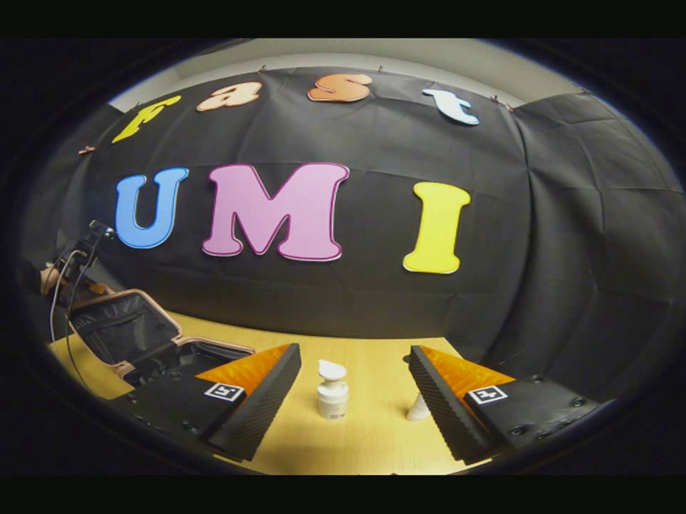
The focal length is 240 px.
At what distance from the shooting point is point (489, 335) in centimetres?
67.3

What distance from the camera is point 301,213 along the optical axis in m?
0.561

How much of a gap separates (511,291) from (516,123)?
0.820 meters

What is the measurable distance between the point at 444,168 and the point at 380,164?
197mm

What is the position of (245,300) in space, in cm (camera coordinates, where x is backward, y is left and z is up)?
(-61.4, 28.9, -14.2)

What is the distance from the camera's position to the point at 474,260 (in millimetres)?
613

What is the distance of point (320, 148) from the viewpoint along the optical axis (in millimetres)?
554

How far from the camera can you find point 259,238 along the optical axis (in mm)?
566

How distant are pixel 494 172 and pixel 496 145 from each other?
5.85 inches

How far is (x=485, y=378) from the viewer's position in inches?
3.14

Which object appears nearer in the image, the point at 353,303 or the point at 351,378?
the point at 351,378

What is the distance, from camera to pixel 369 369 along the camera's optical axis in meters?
0.505

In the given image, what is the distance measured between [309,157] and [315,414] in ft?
2.229

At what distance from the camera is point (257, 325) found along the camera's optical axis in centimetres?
65.0

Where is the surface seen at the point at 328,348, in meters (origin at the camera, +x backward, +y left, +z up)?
(-0.601, 0.045, -0.295)

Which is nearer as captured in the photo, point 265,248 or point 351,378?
point 351,378

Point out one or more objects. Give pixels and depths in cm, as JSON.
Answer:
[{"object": "white pump bottle", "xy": [331, 390], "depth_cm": 29.2}, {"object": "small white tube", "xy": [418, 408], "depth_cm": 30.2}]
